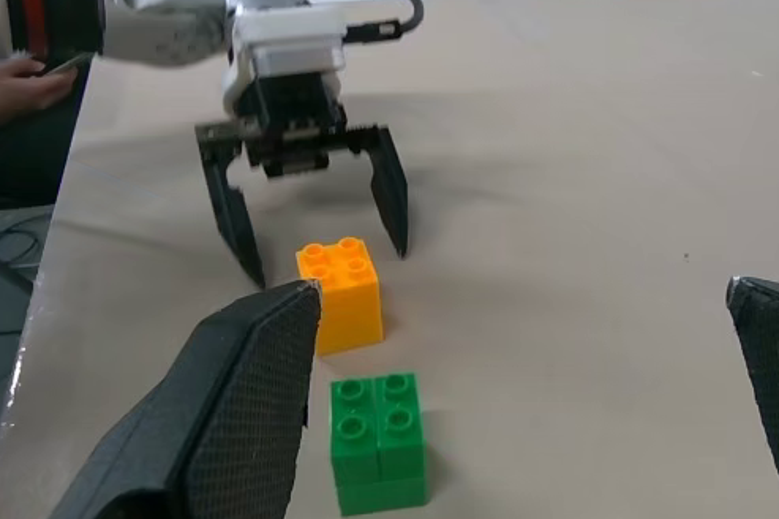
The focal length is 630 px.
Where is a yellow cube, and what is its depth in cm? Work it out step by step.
Pixel: (342, 266)
Opposite edges: (332, 246), (354, 346)
Apparent size = sqrt((354 - 332)^2 + (346 - 246)^2) = 102 px
True size ≈ 4.6 cm
Distance from the camera = focal length * true size / apparent size = 630 * 4.6 / 102 = 28.4 cm
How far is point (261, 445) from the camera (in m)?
0.073
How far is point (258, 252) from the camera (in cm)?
31.1
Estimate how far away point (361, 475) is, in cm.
20.5
